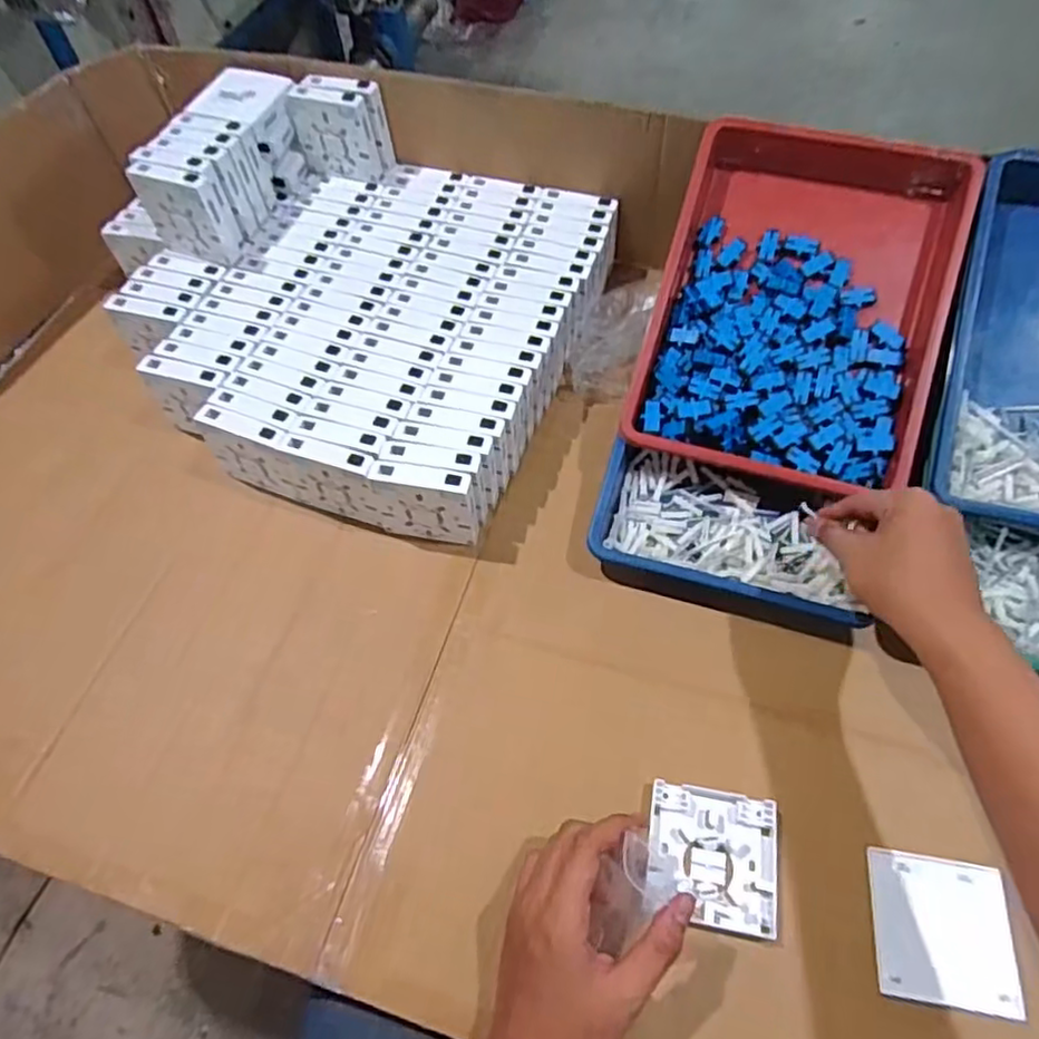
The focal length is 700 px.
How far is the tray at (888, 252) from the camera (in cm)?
61.9
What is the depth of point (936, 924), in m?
0.458
